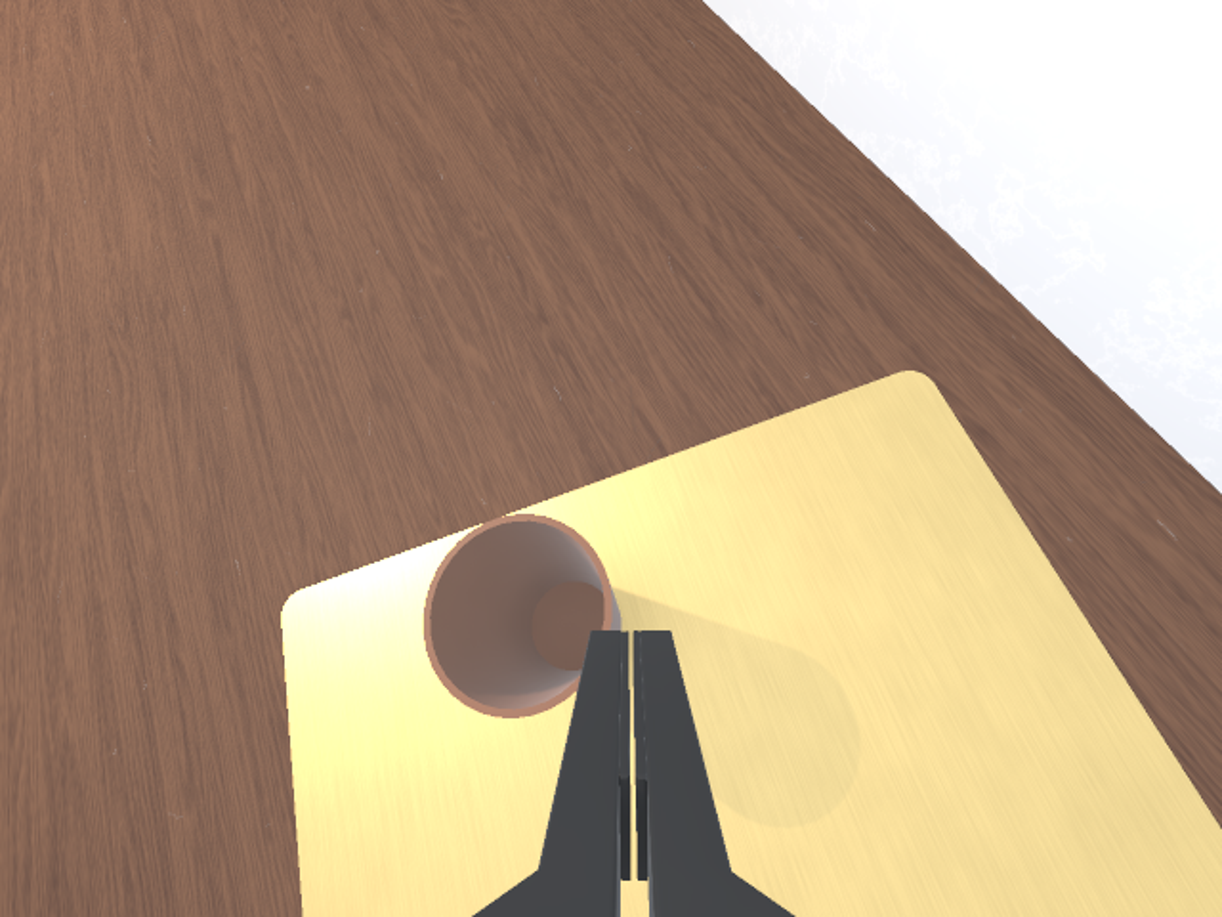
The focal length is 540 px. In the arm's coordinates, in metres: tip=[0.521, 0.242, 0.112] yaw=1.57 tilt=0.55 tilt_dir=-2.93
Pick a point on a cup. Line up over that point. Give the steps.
Cup: at (516, 614)
Where the gripper would land: (680, 662)
Offset right in the picture ≈ -0.084 m
Offset up in the picture ≈ 0.024 m
Picture right, in the arm's axes = (cos(yaw), sin(yaw)) = (cos(1.57), sin(1.57)) = (0.001, 1.000)
Picture up, in the arm's axes = (-sin(yaw), cos(yaw)) = (-1.000, 0.001)
Move = offset right × picture right + offset up × picture up = -0.084 × (0.001, 1.000) + 0.024 × (-1.000, 0.001) = (-0.024, -0.084) m
Target = tip + move = (0.521, 0.242) + (-0.024, -0.084) = (0.497, 0.158) m
Length of the move = √((-0.024)² + (-0.084)²) = 0.087 m
Lined up before the move (within 0.02 m)? 0.087 ≥ 0.02, so no
